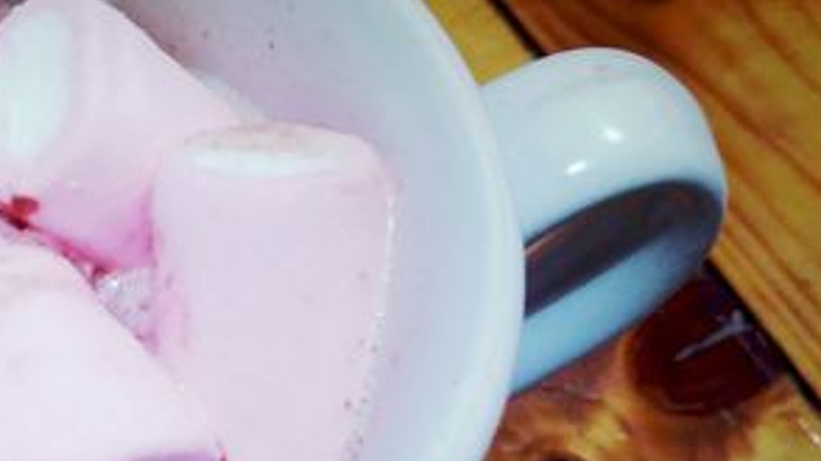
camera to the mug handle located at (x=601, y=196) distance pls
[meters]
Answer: The distance between the lens and the mug handle located at (x=601, y=196) is 0.176 m.
